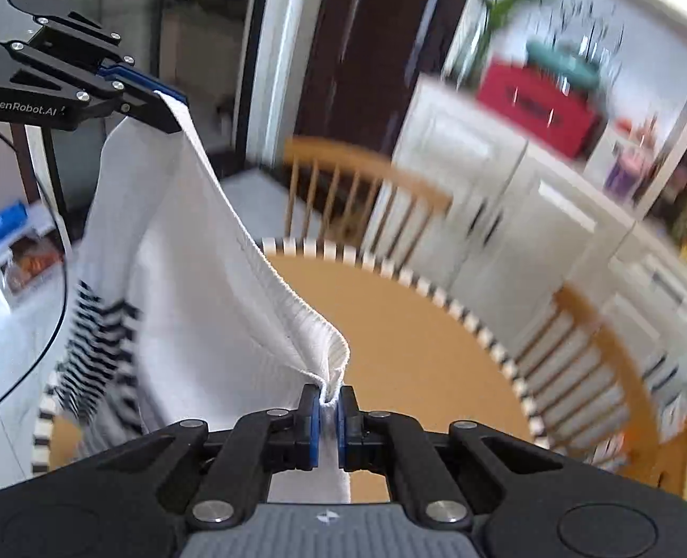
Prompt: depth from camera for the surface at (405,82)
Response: Somewhere near 178.0 cm.

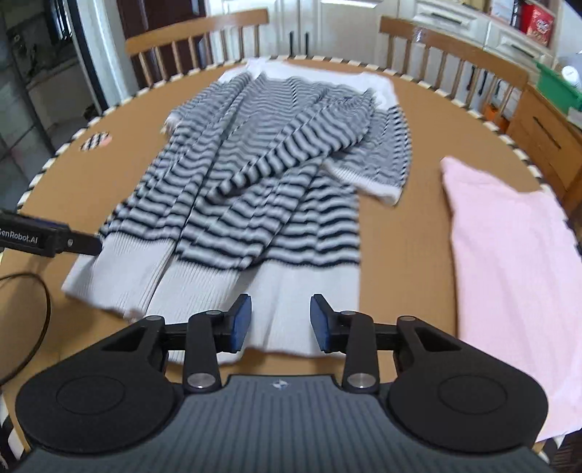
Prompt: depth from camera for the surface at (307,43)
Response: Somewhere near 100.2 cm.

